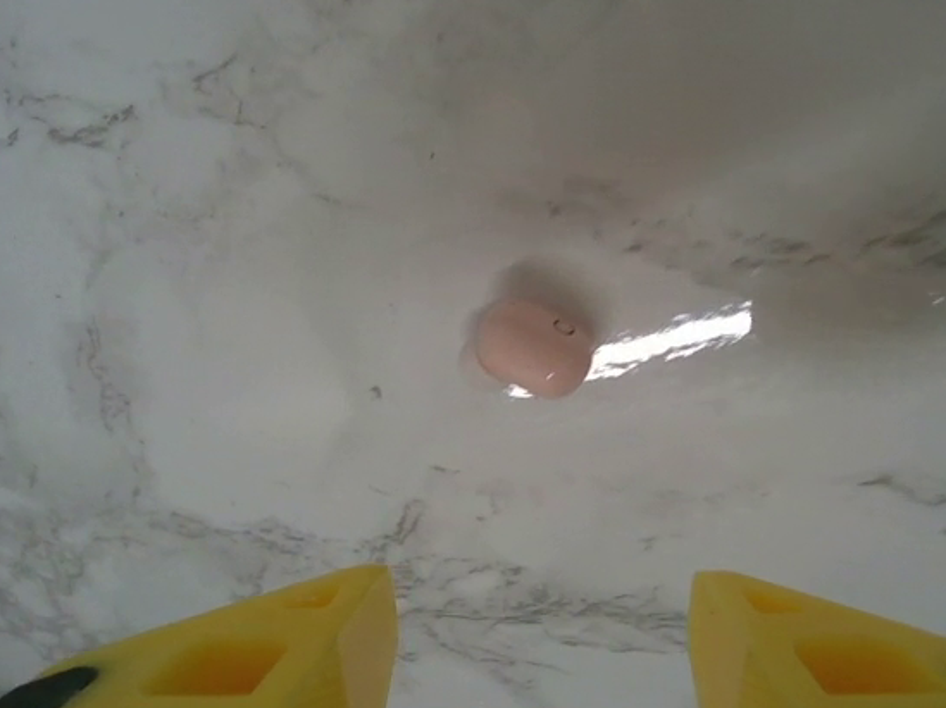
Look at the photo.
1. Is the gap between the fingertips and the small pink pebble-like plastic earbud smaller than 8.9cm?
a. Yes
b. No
a
